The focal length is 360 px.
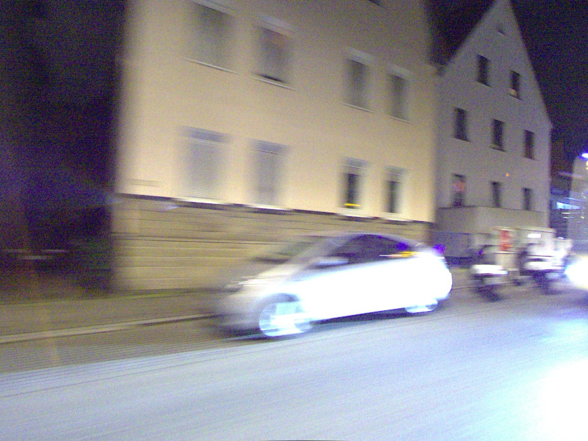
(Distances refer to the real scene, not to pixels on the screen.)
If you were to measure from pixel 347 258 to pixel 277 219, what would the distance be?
3.52 meters

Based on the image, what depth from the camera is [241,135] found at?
28.9ft

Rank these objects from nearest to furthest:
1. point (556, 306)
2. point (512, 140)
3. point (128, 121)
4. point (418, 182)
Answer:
point (556, 306), point (128, 121), point (418, 182), point (512, 140)

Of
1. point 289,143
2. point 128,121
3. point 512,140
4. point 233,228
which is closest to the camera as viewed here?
point 128,121

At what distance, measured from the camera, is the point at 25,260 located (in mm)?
11017

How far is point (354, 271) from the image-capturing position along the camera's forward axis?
18.3 ft

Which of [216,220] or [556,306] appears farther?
[216,220]

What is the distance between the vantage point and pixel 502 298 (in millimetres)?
7647

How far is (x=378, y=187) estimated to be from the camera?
35.9ft

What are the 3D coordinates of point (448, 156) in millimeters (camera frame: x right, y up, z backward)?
(7118, 2818, -16431)

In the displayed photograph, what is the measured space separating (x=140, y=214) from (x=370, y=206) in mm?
6322

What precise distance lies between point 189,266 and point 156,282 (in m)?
0.76

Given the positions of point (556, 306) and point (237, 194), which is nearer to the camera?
point (556, 306)

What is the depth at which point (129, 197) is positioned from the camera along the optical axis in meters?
7.74

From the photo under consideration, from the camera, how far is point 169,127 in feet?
26.3

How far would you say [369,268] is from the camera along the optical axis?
581 centimetres

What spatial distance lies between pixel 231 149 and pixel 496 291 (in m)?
7.20

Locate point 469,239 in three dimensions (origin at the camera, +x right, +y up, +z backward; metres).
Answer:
(6.69, -0.69, -13.57)

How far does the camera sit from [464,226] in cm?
1475

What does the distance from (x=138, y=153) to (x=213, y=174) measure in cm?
171

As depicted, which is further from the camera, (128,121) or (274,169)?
(274,169)

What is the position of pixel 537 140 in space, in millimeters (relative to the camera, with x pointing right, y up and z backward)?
(13936, 4366, -20282)

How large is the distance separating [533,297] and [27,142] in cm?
1895
